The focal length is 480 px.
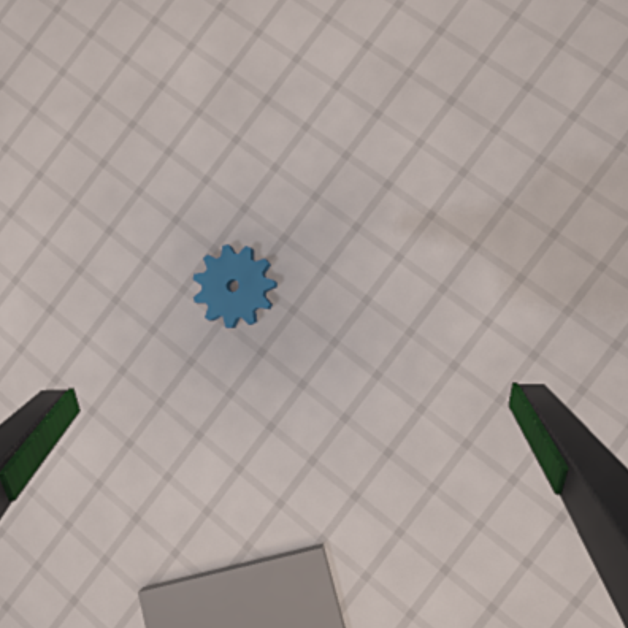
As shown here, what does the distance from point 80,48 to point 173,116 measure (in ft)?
0.260

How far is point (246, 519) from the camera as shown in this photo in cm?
27.8

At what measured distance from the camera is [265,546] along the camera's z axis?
0.276 m

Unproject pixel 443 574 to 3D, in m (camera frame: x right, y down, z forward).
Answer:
(0.070, 0.139, 0.261)

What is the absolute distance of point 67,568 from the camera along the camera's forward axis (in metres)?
0.292

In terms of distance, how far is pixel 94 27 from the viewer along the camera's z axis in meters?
0.304

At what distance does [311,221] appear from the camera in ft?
0.913

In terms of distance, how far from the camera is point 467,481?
0.854 feet

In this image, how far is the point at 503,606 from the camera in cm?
25.6

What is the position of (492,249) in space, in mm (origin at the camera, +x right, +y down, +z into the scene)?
(100, -36, 262)

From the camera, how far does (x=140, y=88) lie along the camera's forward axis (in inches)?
11.71
